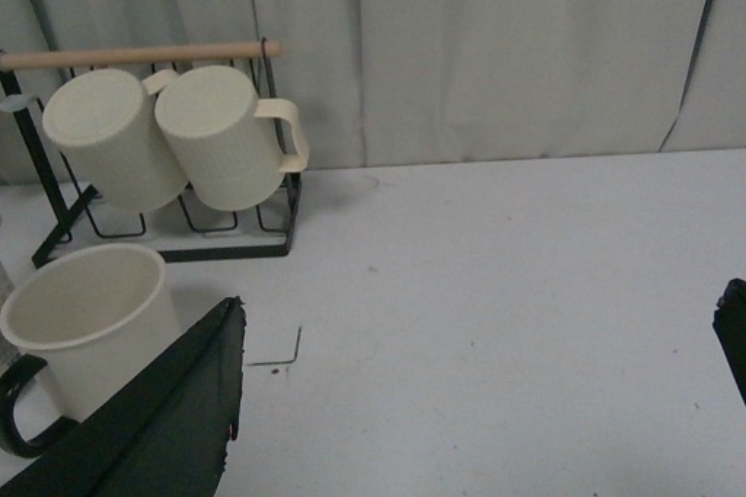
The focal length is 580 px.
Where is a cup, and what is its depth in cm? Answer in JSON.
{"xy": [216, 126], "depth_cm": 41.8}
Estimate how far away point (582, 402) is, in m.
0.38
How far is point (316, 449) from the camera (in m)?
0.36
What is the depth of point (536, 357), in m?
0.42
